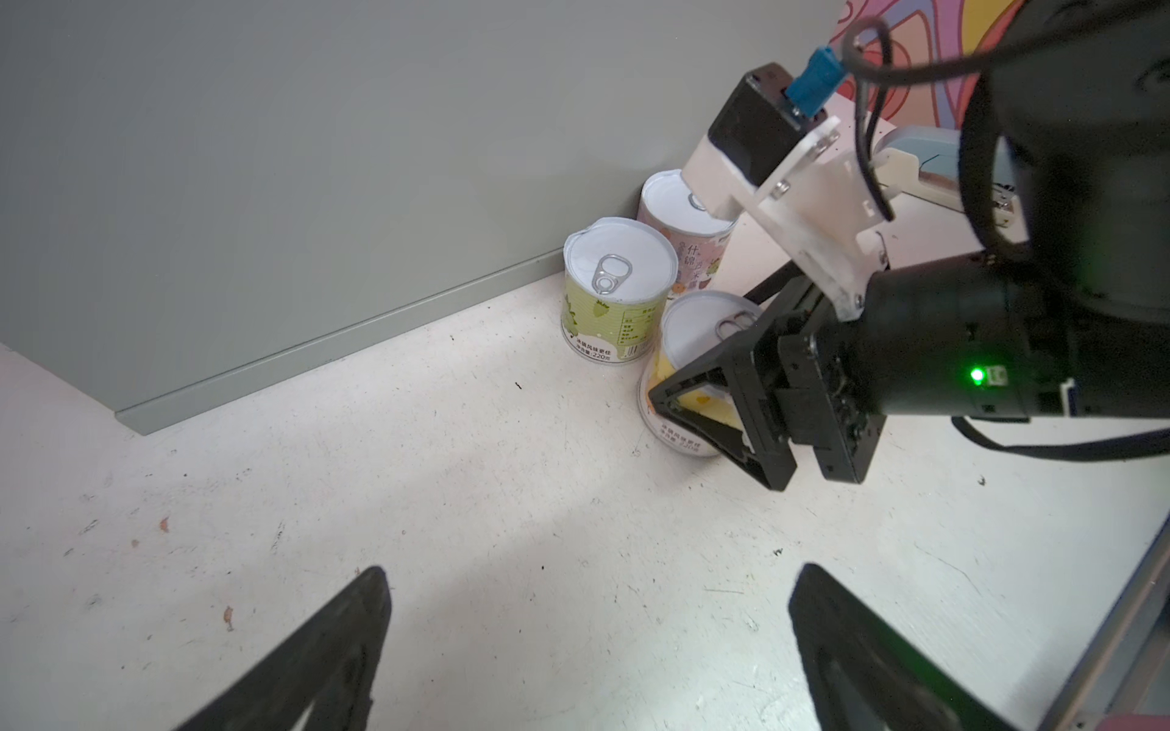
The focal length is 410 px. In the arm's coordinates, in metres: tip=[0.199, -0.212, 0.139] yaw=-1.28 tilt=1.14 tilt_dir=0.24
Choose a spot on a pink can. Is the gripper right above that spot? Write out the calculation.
Pink can: at (672, 209)
Going straight down, the gripper lands at: (556, 655)
Gap right in the image ≈ 0.071 m
Gap up in the image ≈ 0.246 m
Image right, in the arm's axes = (cos(yaw), sin(yaw)) = (cos(-1.28), sin(-1.28)) = (0.287, -0.958)
Image up, in the arm's axes = (-sin(yaw), cos(yaw)) = (0.958, 0.287)
Move = gap right * image right + gap up * image up = 0.071 * (0.287, -0.958) + 0.246 * (0.958, 0.287) = (0.256, 0.003) m
Goal = tip + move = (0.199, -0.212) + (0.256, 0.003) = (0.455, -0.209) m
Distance to move = sqrt(0.256^2 + 0.003^2) = 0.256 m
Lined up (within 0.02 m)? 0.256 >= 0.02, so no
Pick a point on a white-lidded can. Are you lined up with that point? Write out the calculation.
White-lidded can: at (619, 257)
Going straight down, the gripper lands at: (556, 655)
Gap right in the image ≈ 0.030 m
Gap up in the image ≈ 0.195 m
Image right, in the arm's axes = (cos(yaw), sin(yaw)) = (cos(-1.28), sin(-1.28)) = (0.287, -0.958)
Image up, in the arm's axes = (-sin(yaw), cos(yaw)) = (0.958, 0.287)
Move = gap right * image right + gap up * image up = 0.030 * (0.287, -0.958) + 0.195 * (0.958, 0.287) = (0.195, 0.027) m
Goal = tip + move = (0.199, -0.212) + (0.195, 0.027) = (0.394, -0.185) m
Distance to move = sqrt(0.195^2 + 0.027^2) = 0.197 m
Lined up (within 0.02 m)? 0.197 >= 0.02, so no
